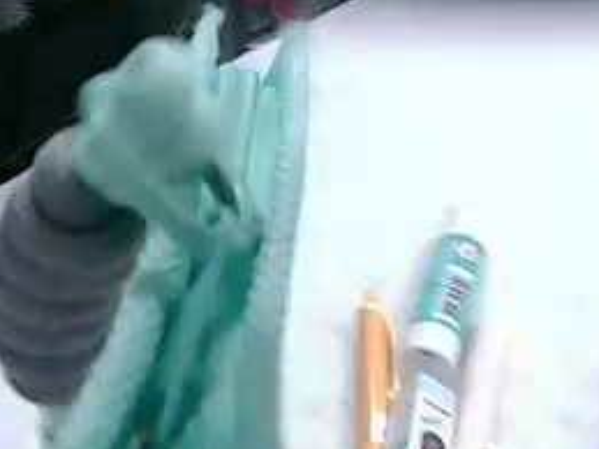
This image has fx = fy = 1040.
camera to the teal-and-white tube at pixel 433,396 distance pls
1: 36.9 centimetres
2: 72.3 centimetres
1
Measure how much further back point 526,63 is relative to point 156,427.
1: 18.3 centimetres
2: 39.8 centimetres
2
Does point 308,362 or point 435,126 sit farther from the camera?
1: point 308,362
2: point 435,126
2
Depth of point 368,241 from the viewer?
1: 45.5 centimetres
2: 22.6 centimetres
1
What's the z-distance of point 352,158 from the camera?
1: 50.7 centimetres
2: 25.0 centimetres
1
